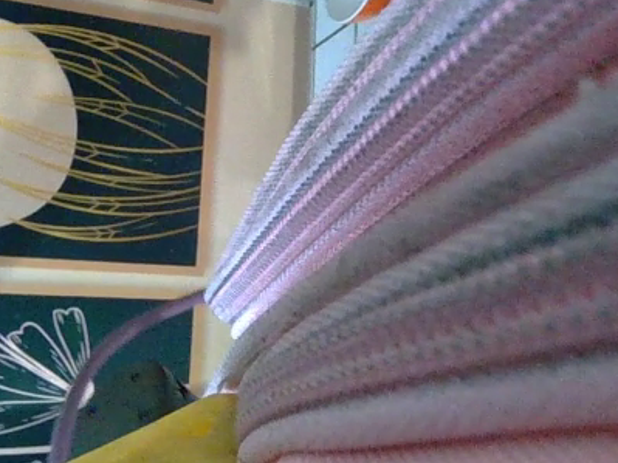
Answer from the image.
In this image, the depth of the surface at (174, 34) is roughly 774 millimeters.
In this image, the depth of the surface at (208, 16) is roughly 796 millimeters.
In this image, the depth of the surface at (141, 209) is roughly 748 millimeters.
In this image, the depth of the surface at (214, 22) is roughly 799 millimeters.
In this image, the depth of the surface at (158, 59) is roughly 763 millimeters.
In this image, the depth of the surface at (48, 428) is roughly 688 millimeters.
